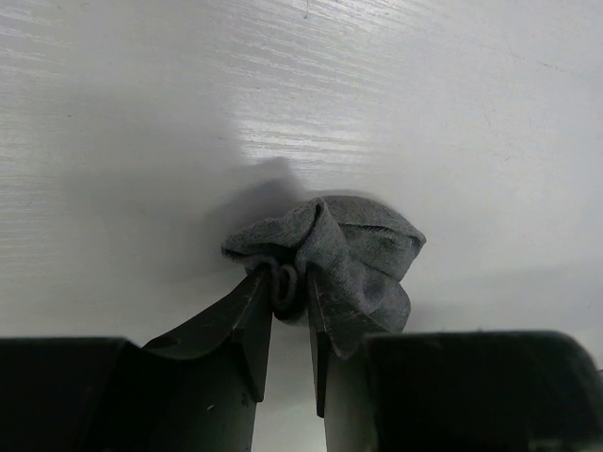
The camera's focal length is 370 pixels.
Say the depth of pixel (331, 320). 0.088 m
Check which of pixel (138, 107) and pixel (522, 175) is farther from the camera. pixel (522, 175)
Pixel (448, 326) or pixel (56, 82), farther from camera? pixel (448, 326)
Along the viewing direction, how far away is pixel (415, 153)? 0.158 m
